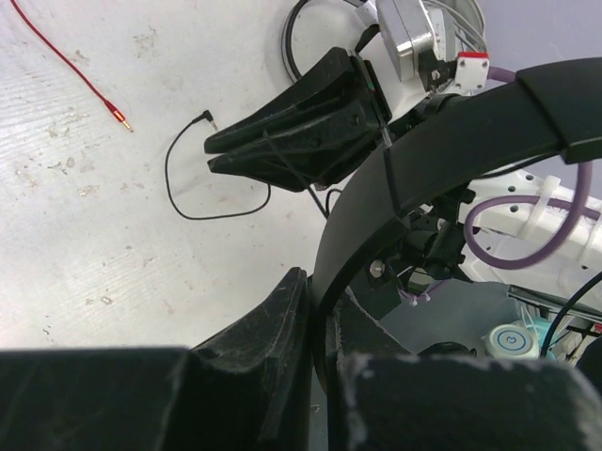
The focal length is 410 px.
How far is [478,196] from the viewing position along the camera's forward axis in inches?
14.55

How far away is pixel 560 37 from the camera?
2.047ft

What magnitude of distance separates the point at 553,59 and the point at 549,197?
0.44 meters

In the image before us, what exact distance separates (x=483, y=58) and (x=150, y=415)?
251 millimetres

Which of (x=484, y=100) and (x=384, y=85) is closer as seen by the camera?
(x=484, y=100)

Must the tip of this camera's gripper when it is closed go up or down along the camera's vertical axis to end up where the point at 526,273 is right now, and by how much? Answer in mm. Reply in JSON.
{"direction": "down", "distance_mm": 37}

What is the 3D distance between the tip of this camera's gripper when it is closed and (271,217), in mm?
415

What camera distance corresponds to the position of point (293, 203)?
575 millimetres

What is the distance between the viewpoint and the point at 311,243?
598 mm

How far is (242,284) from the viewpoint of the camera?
0.55m

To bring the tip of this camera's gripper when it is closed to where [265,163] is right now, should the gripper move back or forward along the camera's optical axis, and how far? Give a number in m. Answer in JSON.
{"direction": "forward", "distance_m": 0.163}

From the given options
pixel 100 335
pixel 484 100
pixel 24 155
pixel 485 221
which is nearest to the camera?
pixel 484 100

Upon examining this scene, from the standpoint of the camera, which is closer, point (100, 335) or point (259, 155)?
point (259, 155)

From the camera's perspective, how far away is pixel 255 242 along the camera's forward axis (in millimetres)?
553

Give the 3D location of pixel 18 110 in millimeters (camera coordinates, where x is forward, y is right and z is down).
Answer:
(412, -271, -111)

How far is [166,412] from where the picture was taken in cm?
3.3

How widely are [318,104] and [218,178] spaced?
254 mm

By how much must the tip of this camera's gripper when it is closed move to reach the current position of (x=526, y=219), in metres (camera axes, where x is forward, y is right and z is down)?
(0.200, 0.195, -0.024)

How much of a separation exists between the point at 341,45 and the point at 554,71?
1.835ft

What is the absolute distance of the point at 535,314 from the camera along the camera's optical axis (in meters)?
0.79

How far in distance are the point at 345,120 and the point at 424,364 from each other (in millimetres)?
261

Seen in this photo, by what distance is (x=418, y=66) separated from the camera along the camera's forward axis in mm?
243

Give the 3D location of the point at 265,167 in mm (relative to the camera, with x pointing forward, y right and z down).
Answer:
(315, -26, -44)

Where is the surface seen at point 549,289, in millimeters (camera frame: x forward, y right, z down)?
(440, 284, 73)

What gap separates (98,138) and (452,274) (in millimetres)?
471

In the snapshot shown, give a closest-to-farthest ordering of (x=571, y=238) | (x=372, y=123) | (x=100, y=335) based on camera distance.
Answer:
(x=372, y=123) → (x=571, y=238) → (x=100, y=335)

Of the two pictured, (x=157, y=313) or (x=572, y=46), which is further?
(x=572, y=46)
